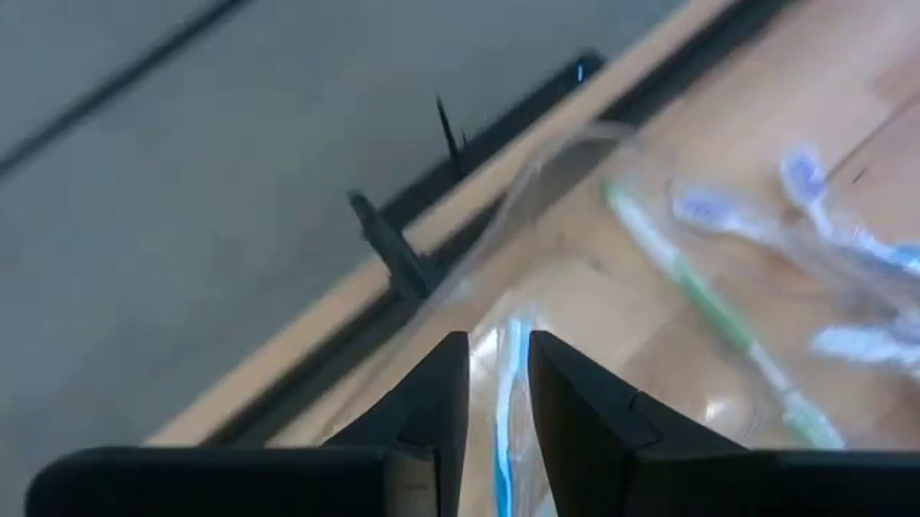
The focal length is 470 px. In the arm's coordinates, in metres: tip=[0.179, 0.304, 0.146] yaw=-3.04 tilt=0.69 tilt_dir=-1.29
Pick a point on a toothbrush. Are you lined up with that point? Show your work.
Toothbrush: pixel (807, 418)
Spot straight below the gripper: (523, 388)
Error right in the image ≈ 0.144 m
Error up in the image ≈ -0.017 m
Image right, in the arm's axes = (cos(yaw), sin(yaw)) = (cos(-3.04), sin(-3.04)) = (-0.995, -0.101)
Image up, in the arm's axes = (-sin(yaw), cos(yaw)) = (0.101, -0.995)
Move = error right × image right + error up × image up = 0.144 × (-0.995, -0.101) + (-0.017) × (0.101, -0.995) = (-0.145, 0.002) m
Goal = tip + move = (0.179, 0.304) + (-0.145, 0.002) = (0.034, 0.306) m
Length of the move = √((-0.145)² + 0.002²) = 0.145 m
Lined up (within 0.02 m)? 0.145 ≥ 0.02, so no
